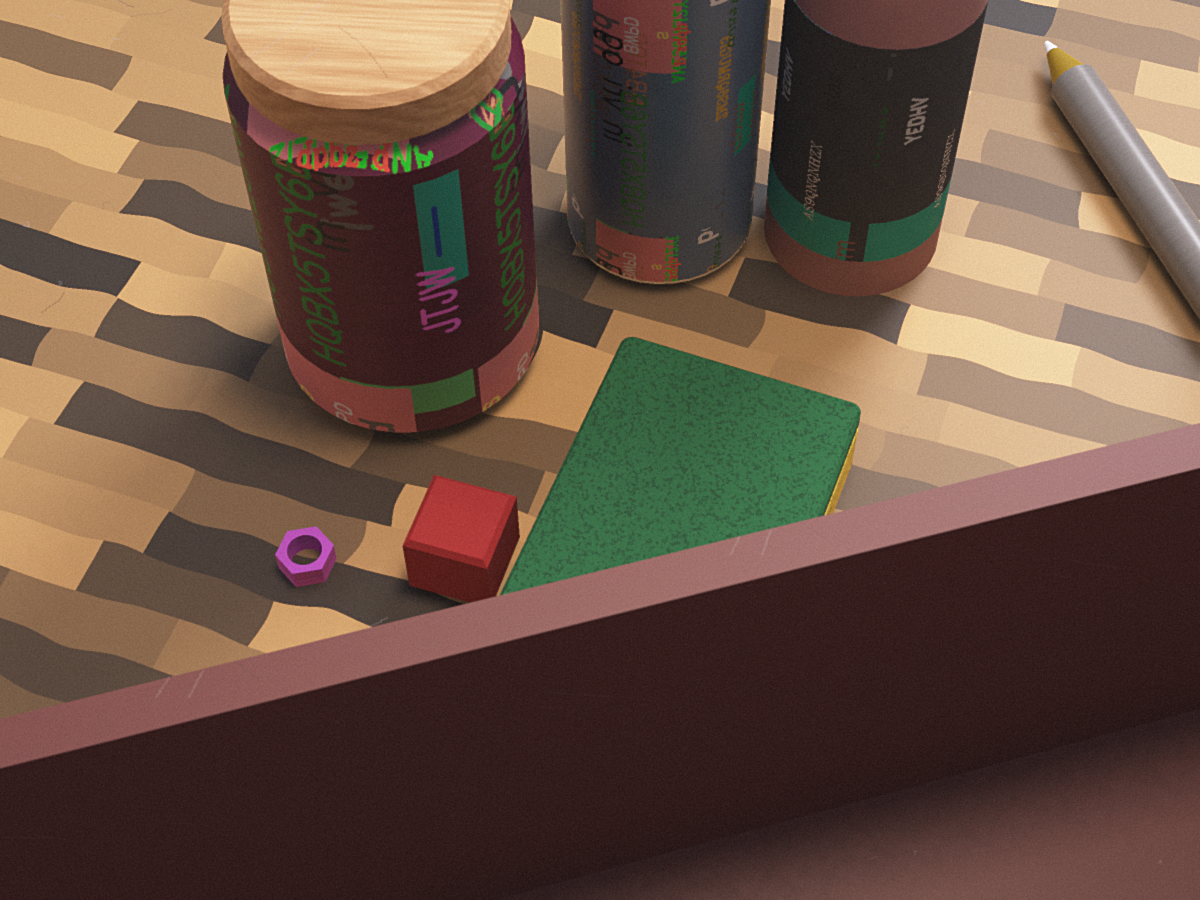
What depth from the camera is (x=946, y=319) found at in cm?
53.6

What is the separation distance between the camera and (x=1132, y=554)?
0.39 m

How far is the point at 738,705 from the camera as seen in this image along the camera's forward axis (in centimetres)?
39.2

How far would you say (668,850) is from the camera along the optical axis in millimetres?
444

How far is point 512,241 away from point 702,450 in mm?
70

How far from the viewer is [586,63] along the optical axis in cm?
48.2

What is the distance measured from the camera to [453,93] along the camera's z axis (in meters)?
0.42

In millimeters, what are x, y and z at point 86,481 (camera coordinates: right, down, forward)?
(-135, 8, 508)

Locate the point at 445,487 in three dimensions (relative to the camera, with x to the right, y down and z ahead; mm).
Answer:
(-38, 9, 480)

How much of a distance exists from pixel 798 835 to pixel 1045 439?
13.4cm

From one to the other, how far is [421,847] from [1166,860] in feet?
0.56

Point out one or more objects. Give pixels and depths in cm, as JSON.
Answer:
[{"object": "cube", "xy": [461, 540], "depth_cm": 47.1}]

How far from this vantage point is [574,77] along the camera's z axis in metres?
0.49

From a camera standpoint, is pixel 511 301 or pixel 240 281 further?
pixel 240 281

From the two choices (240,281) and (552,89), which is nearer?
(240,281)

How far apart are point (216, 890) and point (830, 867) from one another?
14.0cm

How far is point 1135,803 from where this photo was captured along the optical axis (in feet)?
1.48

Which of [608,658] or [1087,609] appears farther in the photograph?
[1087,609]
